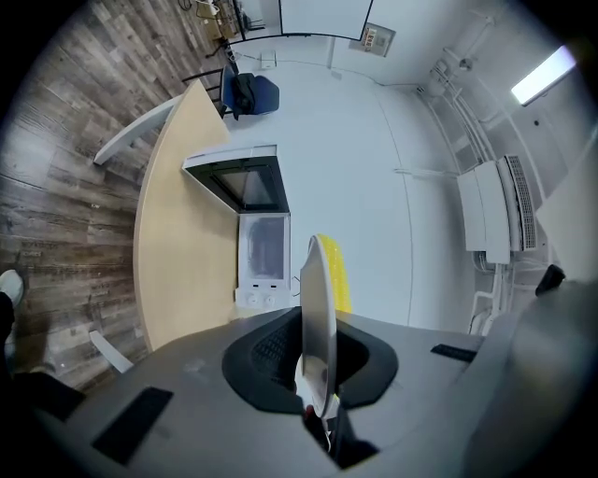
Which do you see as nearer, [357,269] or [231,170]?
[231,170]

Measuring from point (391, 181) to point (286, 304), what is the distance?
137.2cm

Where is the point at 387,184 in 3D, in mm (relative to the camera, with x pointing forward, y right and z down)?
(1151, 802, -496)

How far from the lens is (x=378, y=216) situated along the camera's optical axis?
113.0cm

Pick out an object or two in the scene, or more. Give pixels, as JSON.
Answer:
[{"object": "corn", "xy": [336, 272]}, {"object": "plate", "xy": [318, 318]}]

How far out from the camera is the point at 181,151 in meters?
0.241

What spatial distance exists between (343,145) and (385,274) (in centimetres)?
124.8

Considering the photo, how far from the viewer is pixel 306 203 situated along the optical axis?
1.119 m

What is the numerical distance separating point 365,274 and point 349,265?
163 millimetres

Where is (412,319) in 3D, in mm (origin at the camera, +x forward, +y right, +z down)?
(1083, 1122, 832)

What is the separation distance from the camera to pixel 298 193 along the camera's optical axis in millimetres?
1122

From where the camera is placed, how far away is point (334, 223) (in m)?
1.115

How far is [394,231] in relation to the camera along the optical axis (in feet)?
3.701

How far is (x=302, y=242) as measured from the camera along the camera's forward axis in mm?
1101

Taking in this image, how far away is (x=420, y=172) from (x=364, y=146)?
66.6 centimetres

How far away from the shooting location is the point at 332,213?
1120mm

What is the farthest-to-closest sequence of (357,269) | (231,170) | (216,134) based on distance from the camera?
(357,269)
(216,134)
(231,170)

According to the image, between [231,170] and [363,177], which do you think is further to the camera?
[363,177]
